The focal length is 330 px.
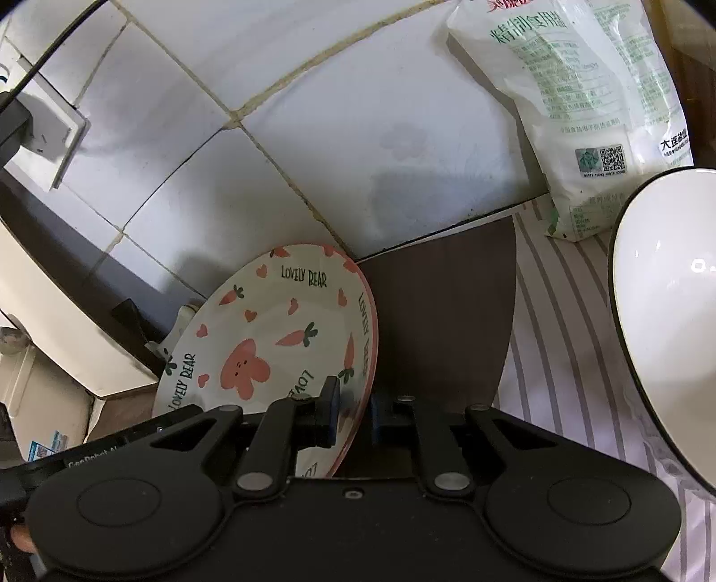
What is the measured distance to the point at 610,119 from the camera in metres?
0.096

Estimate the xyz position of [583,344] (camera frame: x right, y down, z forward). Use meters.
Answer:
(0.100, 0.015, 0.122)

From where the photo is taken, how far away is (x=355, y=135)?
171 millimetres

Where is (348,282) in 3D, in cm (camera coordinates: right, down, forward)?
(-0.4, -1.6, 18.2)

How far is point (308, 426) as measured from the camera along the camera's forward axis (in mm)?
90

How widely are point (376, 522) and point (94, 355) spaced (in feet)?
1.250

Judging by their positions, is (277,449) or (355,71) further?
(355,71)

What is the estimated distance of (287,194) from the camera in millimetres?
206

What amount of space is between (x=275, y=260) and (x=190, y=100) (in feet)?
0.426

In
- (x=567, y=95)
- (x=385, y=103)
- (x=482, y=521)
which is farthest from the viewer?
(x=385, y=103)

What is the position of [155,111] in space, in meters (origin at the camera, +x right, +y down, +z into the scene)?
(-0.122, -0.122, 0.151)

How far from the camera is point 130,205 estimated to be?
208mm

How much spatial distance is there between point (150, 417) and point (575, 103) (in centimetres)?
40.6

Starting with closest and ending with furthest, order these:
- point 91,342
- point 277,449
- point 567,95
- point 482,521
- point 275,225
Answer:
point 482,521
point 277,449
point 567,95
point 275,225
point 91,342

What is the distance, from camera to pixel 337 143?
0.577ft

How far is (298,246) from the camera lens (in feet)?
0.739

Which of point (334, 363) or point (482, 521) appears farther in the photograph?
point (334, 363)

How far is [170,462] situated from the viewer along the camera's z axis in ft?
0.188

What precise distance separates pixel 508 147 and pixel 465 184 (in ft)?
0.122

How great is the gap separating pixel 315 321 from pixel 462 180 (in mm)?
125

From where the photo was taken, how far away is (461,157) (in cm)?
17.5

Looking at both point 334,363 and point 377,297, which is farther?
point 377,297

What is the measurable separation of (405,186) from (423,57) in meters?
0.083
